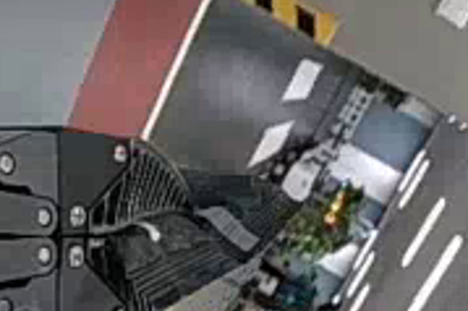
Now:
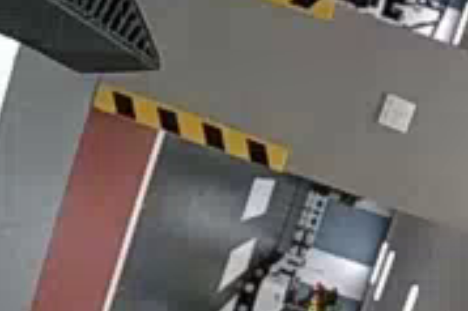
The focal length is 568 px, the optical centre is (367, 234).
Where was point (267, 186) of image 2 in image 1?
[313, 70]
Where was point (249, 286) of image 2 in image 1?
[279, 167]
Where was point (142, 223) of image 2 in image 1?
[181, 80]
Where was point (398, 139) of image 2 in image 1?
[455, 34]
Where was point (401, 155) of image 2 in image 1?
[455, 52]
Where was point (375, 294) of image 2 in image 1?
[401, 200]
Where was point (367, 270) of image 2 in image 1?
[398, 176]
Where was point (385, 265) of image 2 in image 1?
[417, 174]
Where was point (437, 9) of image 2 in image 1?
out of view
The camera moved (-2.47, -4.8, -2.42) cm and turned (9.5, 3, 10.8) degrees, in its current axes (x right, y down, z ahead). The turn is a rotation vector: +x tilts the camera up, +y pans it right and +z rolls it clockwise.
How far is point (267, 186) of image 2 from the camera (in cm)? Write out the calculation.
In image 1: (313, 70)
Lens distortion: small
Corrected for the turn = (313, 70) rotated by (-9.5, -3, -10.8) degrees = (265, 182)
Disparity in y = 182 - 186 = -4 px, too small to triangulate
Depth by eye: about 600.4 cm
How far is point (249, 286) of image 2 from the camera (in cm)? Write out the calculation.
In image 1: (279, 167)
Lens distortion: small
Corrected for the turn = (279, 167) rotated by (-9.5, -3, -10.8) degrees = (246, 281)
Disparity in y = 281 - 286 = -5 px, too small to triangulate
Depth by eye: about 744.6 cm
